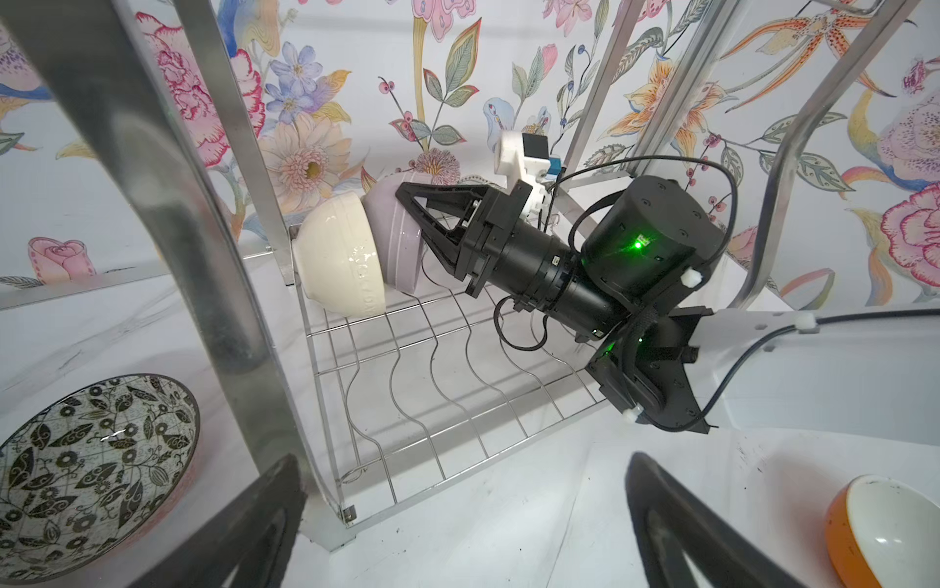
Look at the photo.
Aiming the tool tip at the green light located at (x=638, y=244) without moving forward requires 10.8 centimeters right and 1.9 centimeters up.
Moving straight along its axis, the tool tip reaches the level of the green light located at (x=638, y=244) after 12.8 centimeters.
